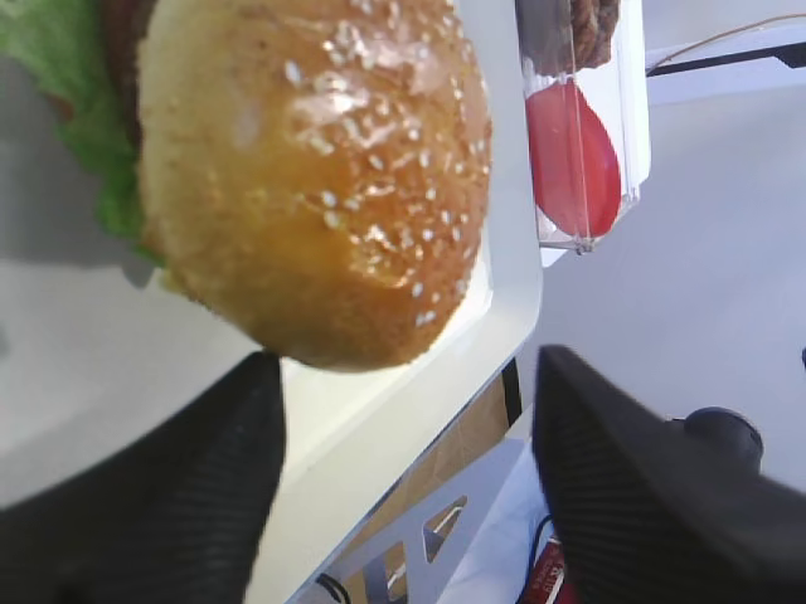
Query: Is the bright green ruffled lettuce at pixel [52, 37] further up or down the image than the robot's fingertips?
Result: Up.
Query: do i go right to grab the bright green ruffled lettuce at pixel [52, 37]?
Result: no
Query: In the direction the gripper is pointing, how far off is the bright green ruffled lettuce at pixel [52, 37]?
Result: 1.3 cm.
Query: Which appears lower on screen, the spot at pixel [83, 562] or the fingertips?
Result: The spot at pixel [83, 562].
